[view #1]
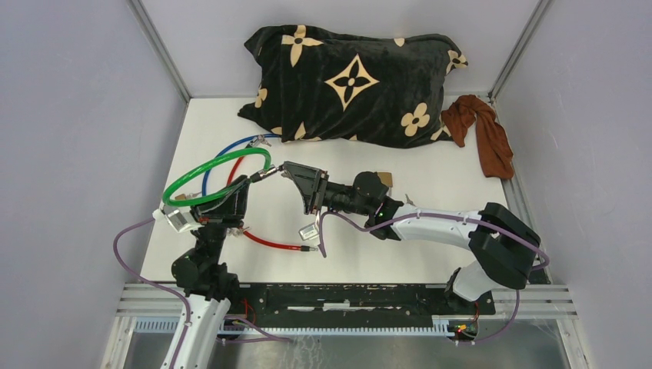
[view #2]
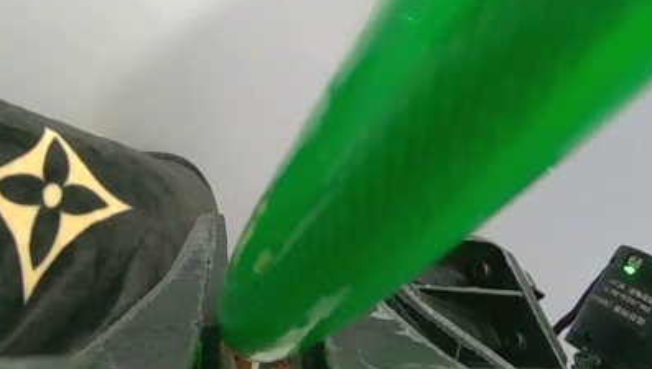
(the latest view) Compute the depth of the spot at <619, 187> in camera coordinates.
around 89.9 centimetres

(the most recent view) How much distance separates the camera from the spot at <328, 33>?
around 106.1 centimetres

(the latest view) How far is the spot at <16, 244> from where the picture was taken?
around 54.2 centimetres

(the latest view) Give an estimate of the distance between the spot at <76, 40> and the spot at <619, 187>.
around 66.8 centimetres

